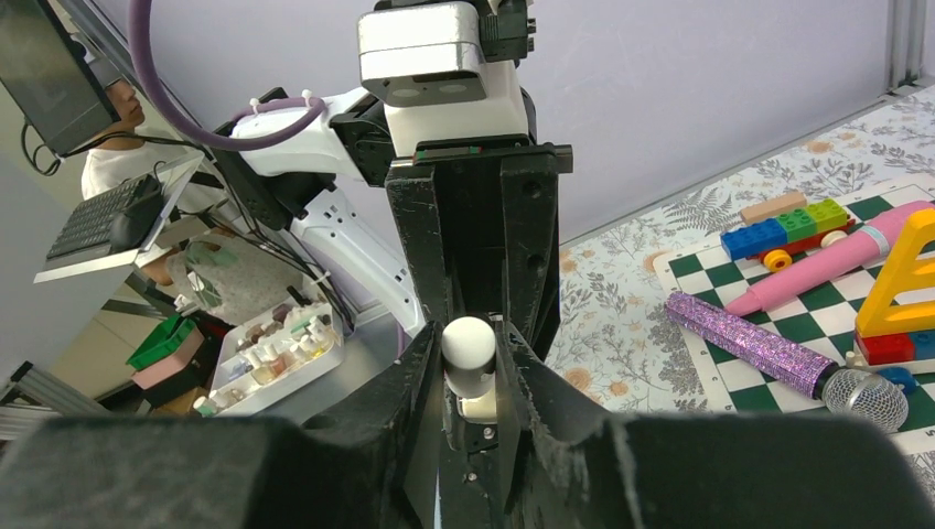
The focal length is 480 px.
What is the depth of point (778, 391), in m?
0.47
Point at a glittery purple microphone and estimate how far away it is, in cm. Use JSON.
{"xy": [855, 391], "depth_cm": 39.7}
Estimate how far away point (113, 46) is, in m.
0.63
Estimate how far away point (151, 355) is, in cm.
218.8
